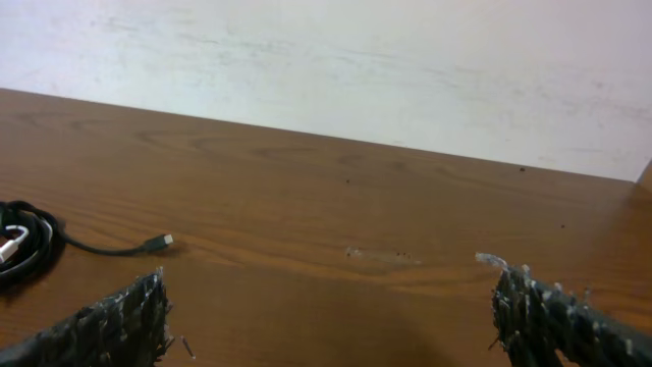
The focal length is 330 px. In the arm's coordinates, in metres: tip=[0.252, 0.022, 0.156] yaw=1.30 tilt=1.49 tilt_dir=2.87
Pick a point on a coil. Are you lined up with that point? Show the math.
Coil: at (22, 248)
Going straight down, the gripper lands: below the picture
Error right in the picture: about -0.248 m
Error up in the picture: about 0.150 m
Picture right, in the arm's axes = (cos(yaw), sin(yaw)) = (cos(1.30), sin(1.30)) = (0.267, 0.964)
Picture up, in the arm's axes = (-sin(yaw), cos(yaw)) = (-0.964, 0.267)
Move = error right * picture right + error up * picture up = -0.248 * (0.267, 0.964) + 0.150 * (-0.964, 0.267) = (-0.211, -0.199) m
New position = tip + move = (0.252, 0.022) + (-0.211, -0.199) = (0.041, -0.177) m
Length of the move = sqrt((-0.211)^2 + (-0.199)^2) = 0.290 m
Lined up (within 0.02 m)? 0.290 >= 0.02, so no
